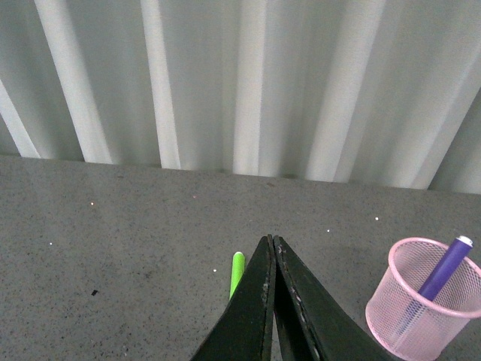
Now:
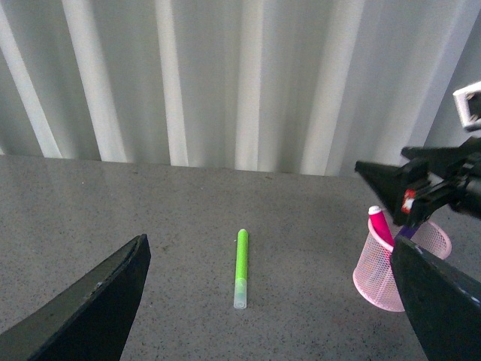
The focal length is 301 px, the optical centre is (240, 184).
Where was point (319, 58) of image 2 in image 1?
[331, 49]
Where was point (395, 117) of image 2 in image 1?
[417, 118]
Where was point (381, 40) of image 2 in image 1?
[406, 29]
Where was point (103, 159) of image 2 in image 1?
[86, 160]
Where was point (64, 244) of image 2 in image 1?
[31, 268]
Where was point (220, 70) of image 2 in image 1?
[216, 61]
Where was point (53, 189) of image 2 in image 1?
[26, 197]
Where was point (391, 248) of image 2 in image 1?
[421, 300]
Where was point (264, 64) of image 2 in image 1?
[267, 55]
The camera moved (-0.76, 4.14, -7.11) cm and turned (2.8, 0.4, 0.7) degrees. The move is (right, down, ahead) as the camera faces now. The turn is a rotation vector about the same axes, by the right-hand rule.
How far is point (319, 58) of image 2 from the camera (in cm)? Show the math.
Match in image 1: (331, 49)
Lens distortion: small
With the camera's turn undone = (331, 49) rotated by (-2.8, -0.4, -0.7) degrees = (325, 66)
Disparity in y = 66 - 58 = 8 px, too small to triangulate
Depth by eye ~ 55.1 cm
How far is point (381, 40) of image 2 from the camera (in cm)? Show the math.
Match in image 1: (406, 29)
Lens distortion: small
With the camera's turn undone = (406, 29) rotated by (-2.8, -0.4, -0.7) degrees = (398, 46)
Disparity in x = 398 - 381 = 17 px
Pixels from centre = 398 - 240 = 158 px
Depth = (focal length * move right - pixels from centre * move ahead) / disparity = (301 * (-0.76) - 158 * (-7.11)) / 17 = (-228.76 - (-1123.38)) / 17 = 894.62 / 17 = 52.6 cm
